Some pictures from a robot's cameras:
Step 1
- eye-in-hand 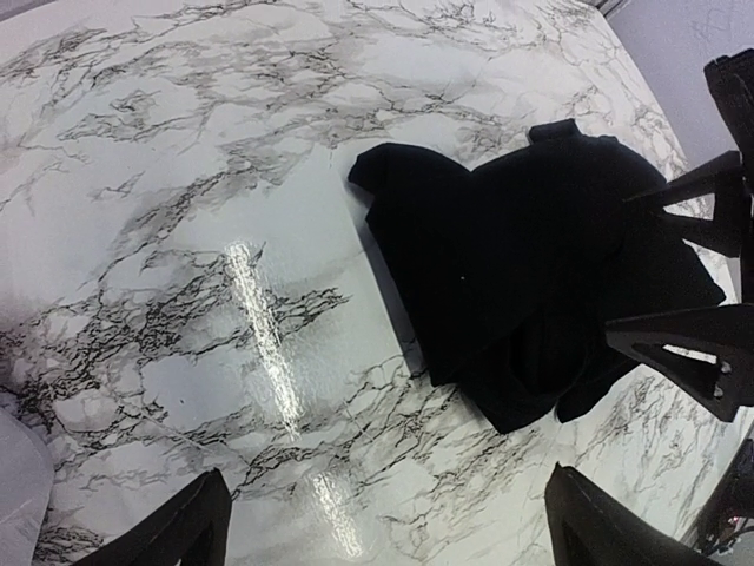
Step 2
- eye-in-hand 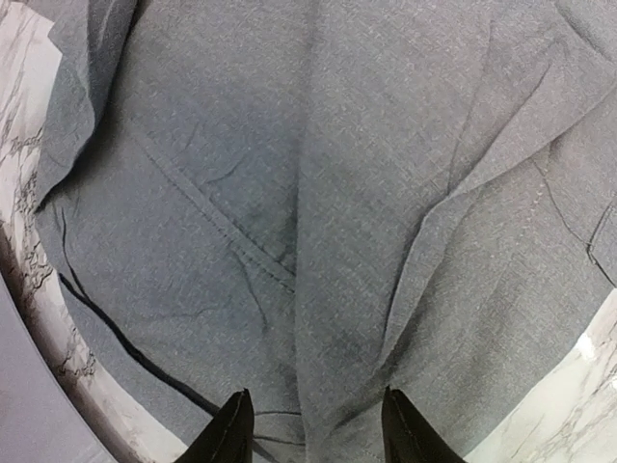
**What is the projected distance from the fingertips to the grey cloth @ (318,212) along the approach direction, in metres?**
around 0.046 m

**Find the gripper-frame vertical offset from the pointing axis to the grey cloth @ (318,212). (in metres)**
up 0.047 m

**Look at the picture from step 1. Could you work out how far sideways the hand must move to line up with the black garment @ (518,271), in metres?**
right 0.069 m

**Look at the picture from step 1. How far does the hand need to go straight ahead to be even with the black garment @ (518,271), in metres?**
around 0.125 m

